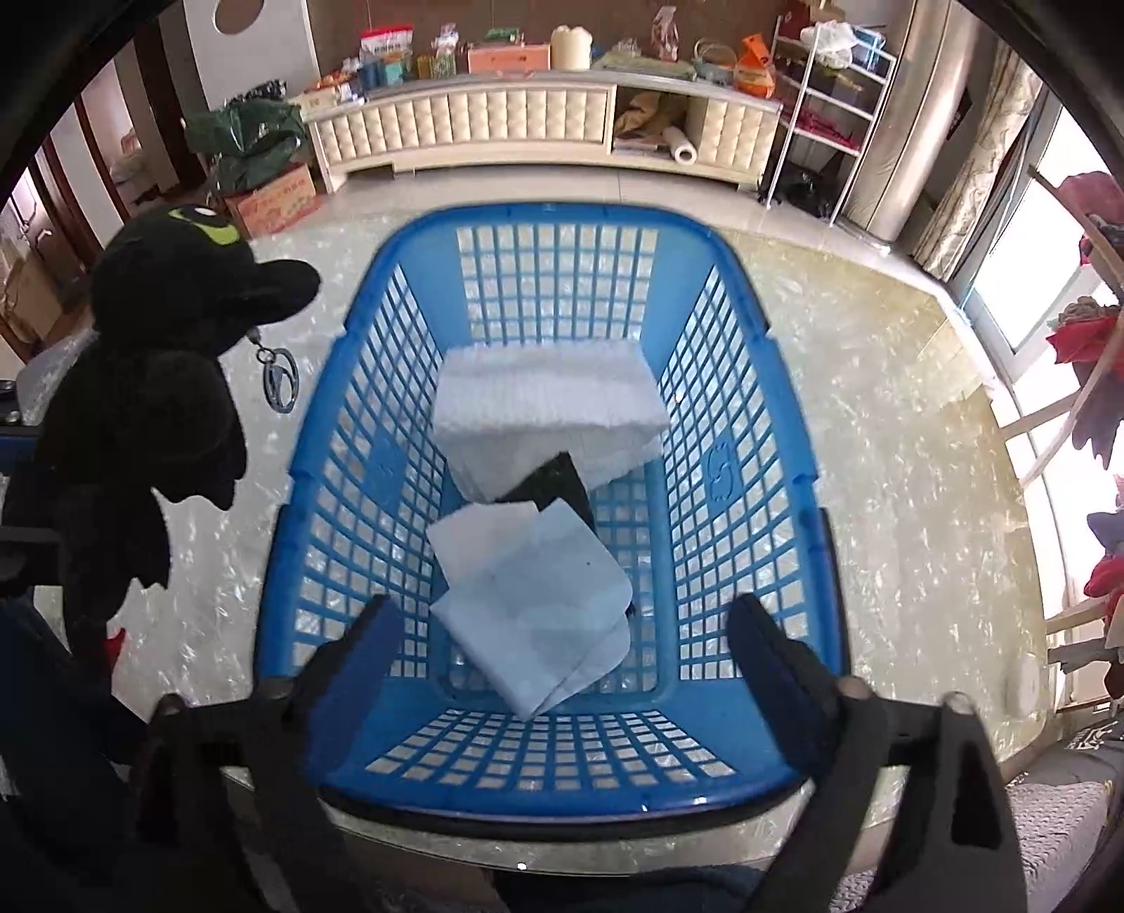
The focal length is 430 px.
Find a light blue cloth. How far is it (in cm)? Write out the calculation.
Position in the image: (541, 598)
Edge pixels: (462, 509), (597, 680)
Size in the image = sqrt((597 - 462)**2 + (680 - 509)**2) = 218 px
True size ~ 10.6 cm
Depth = focal length * true size / size in the image = 430 * 10.6 / 218 = 20.9 cm
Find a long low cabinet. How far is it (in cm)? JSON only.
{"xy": [492, 120], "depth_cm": 107.9}
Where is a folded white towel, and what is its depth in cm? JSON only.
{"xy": [549, 408], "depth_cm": 21.6}
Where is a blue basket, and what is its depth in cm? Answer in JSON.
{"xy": [745, 394], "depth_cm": 16.6}
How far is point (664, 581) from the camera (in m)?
0.232
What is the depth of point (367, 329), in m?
0.161
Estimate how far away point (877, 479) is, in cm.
27.2
